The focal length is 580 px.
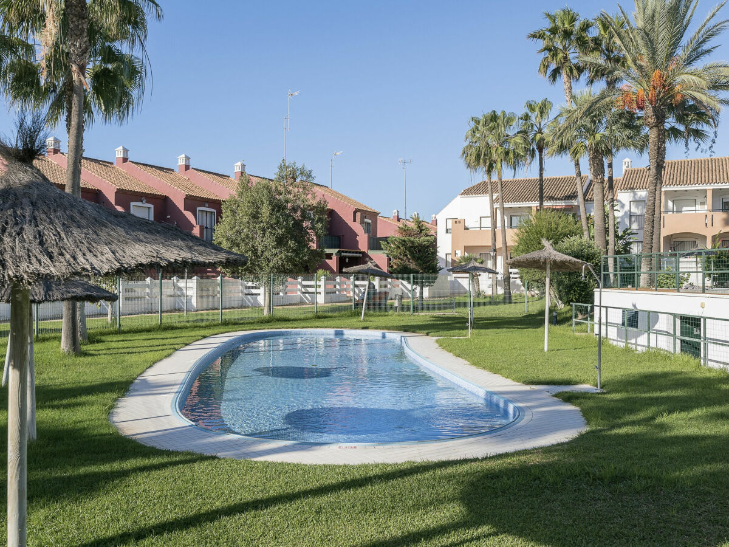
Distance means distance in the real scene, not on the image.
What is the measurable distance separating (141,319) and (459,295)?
22.8 m

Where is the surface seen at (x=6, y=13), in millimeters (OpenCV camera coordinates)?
(-7757, -5625, 12586)

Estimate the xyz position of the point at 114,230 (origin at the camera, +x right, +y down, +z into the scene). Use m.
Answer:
(-1.89, -0.32, 4.39)

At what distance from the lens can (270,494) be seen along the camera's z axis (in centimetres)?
527

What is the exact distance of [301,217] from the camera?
24.7m

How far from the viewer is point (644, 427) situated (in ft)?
24.2

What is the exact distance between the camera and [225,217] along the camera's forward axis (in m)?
24.1

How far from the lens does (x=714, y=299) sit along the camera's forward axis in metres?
13.2

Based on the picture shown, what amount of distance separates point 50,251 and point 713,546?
16.8 ft

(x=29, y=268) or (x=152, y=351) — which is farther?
(x=152, y=351)

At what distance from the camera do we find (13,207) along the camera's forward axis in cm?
397

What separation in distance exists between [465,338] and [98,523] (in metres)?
14.3

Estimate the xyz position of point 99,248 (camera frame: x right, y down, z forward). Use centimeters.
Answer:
(-187, -17, 409)

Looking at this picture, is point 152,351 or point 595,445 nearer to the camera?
point 595,445

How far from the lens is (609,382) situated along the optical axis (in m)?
10.5

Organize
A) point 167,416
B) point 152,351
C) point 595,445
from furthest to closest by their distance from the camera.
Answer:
1. point 152,351
2. point 167,416
3. point 595,445

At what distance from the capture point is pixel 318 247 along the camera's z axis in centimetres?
2666

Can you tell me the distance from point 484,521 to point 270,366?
1083 cm

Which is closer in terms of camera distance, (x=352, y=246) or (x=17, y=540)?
(x=17, y=540)

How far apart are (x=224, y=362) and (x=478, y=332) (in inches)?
345

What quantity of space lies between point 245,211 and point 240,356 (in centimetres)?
875

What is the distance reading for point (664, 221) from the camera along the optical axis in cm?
3741

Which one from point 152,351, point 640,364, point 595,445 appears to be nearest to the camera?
point 595,445
